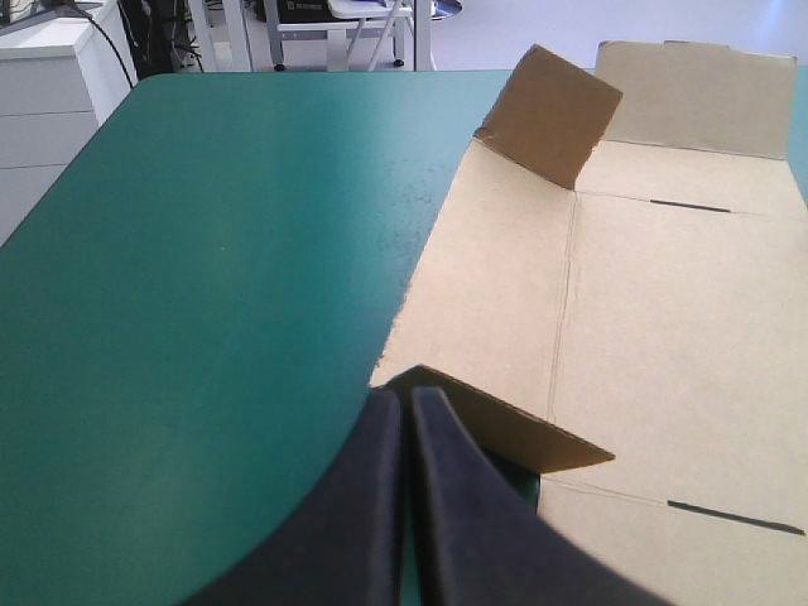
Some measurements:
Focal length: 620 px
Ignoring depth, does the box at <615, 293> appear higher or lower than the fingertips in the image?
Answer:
Higher.
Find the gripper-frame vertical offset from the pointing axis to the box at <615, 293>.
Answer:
Down: 9 cm.
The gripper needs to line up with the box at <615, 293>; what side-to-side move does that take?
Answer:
Right: 15 cm.
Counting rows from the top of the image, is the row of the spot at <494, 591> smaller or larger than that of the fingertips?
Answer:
Larger.
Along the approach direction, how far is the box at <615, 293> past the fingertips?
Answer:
29 cm.
